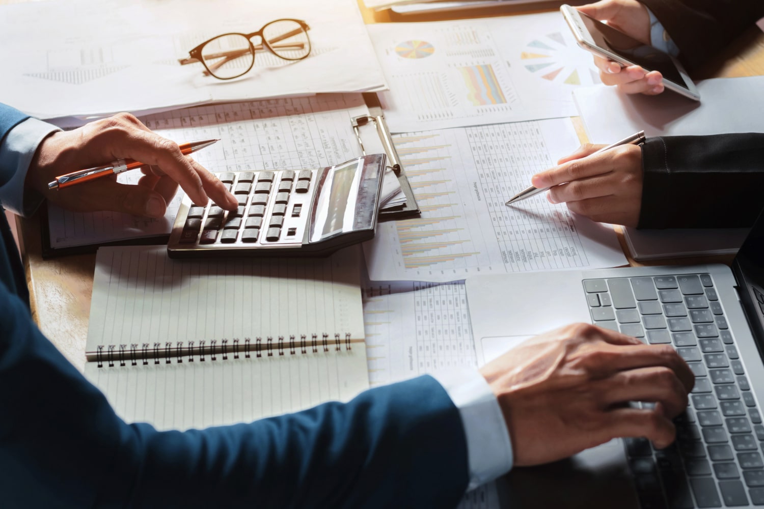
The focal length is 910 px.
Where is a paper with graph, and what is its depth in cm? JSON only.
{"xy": [481, 210], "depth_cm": 75.2}
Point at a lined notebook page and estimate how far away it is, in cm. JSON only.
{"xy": [229, 386], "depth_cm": 62.7}
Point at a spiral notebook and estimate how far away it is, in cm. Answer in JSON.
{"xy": [224, 335], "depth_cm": 65.1}
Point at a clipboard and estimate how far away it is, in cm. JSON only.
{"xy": [366, 144], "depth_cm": 80.1}
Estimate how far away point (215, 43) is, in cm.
90.1
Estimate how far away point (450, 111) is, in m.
0.839
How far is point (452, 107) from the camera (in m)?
0.844
